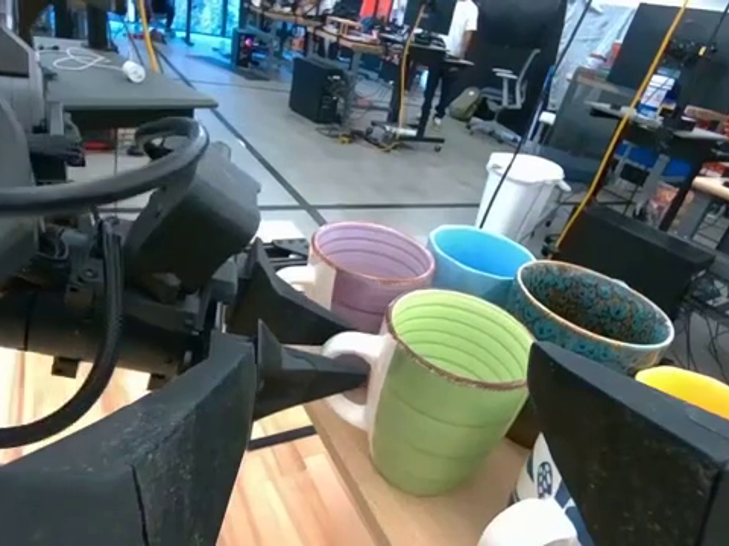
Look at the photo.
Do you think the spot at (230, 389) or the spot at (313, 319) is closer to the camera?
the spot at (230, 389)
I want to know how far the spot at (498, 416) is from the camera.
about 24 centimetres
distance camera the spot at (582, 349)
about 29 centimetres
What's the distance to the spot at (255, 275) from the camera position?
about 27 centimetres
